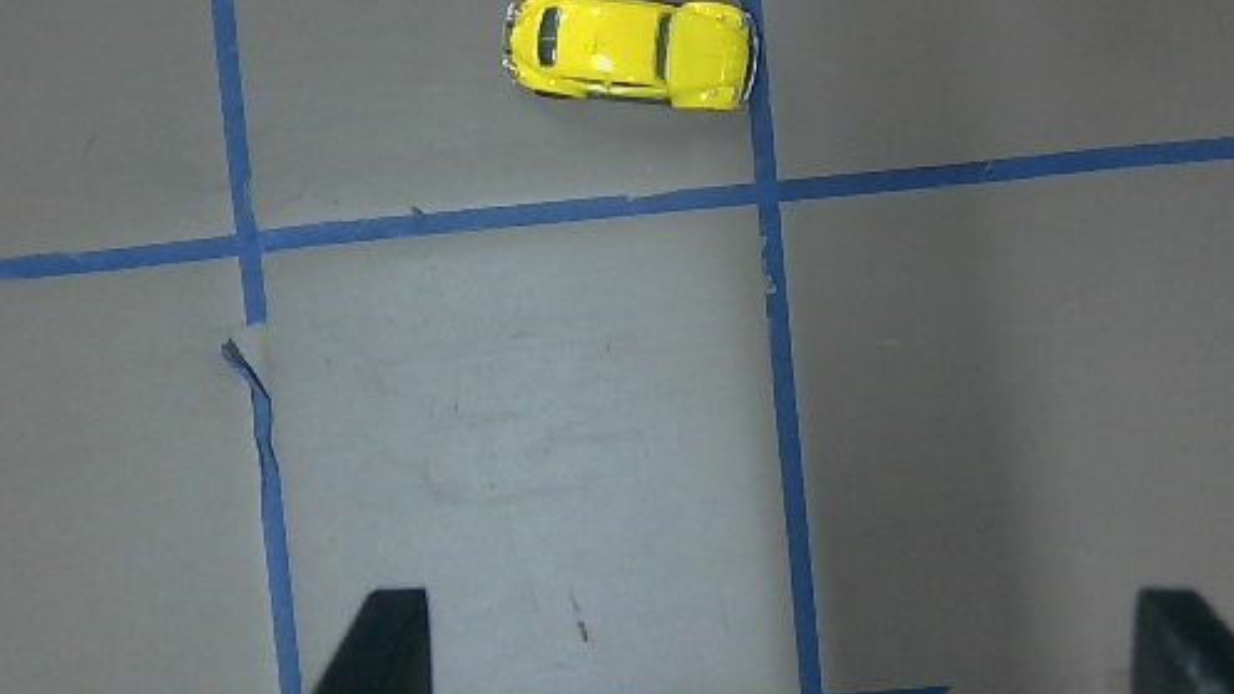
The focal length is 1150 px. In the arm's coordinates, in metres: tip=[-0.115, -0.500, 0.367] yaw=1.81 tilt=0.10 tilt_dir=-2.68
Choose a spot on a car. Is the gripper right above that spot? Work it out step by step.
Car: pixel (573, 43)
Where the gripper would land: (729, 320)
Gap right in the image ≈ -0.067 m
Gap up in the image ≈ 0.123 m
Image right, in the arm's axes = (cos(yaw), sin(yaw)) = (cos(1.81), sin(1.81)) = (-0.237, 0.972)
Image up, in the arm's axes = (-sin(yaw), cos(yaw)) = (-0.972, -0.237)
Move = gap right × image right + gap up × image up = -0.067 × (-0.237, 0.972) + 0.123 × (-0.972, -0.237) = (-0.104, -0.094) m
Target = tip + move = (-0.115, -0.500) + (-0.104, -0.094) = (-0.219, -0.594) m
Distance to move = √((-0.104)² + (-0.094)²) = 0.140 m
Lined up (within 0.02 m)? 0.140 ≥ 0.02, so no
